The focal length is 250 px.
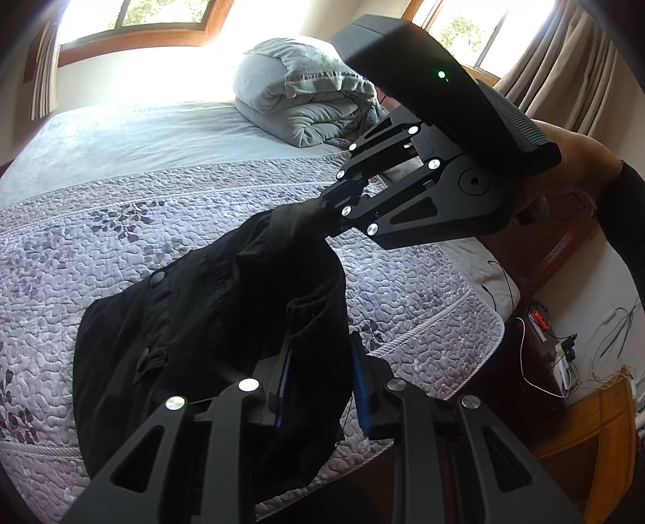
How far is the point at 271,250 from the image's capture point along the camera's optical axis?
0.125 meters

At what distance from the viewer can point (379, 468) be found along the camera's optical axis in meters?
0.284

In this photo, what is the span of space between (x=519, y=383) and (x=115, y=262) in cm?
123.2

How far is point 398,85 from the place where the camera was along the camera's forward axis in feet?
0.204

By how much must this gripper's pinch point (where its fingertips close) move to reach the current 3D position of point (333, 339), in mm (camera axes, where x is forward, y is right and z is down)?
(-26, 5, -7)

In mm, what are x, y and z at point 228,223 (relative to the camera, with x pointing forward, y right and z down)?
(479, -192, -104)

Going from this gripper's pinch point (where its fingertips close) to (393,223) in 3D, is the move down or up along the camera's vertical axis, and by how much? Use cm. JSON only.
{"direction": "up", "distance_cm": 6.3}

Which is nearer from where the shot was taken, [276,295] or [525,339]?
[276,295]

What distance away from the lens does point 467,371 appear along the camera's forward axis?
0.452 m

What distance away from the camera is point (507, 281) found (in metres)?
0.750

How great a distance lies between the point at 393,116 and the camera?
154 mm

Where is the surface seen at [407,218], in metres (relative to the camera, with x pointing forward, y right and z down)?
(0.128, 0.047, -0.031)

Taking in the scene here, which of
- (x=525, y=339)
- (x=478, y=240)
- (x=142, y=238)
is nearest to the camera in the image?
(x=142, y=238)

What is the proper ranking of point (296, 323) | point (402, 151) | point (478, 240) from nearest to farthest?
point (296, 323)
point (402, 151)
point (478, 240)

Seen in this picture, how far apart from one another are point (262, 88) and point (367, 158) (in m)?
0.892

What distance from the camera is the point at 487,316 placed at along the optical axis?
57.5 centimetres

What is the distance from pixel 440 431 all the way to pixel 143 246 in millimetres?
484

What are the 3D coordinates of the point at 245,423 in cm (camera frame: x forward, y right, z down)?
(6.1, -2.2, 4.4)

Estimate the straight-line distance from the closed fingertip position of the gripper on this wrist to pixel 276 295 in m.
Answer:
0.034

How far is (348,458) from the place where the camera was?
0.270 m

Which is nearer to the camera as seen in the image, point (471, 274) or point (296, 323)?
point (296, 323)

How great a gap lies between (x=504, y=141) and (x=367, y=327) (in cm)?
38.3

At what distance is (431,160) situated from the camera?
123mm

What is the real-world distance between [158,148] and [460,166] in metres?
0.872

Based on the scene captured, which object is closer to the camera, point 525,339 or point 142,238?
point 142,238

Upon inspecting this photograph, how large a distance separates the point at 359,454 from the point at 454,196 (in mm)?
342

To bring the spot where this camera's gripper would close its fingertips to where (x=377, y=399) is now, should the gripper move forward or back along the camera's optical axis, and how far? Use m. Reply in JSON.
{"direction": "back", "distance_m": 0.058}
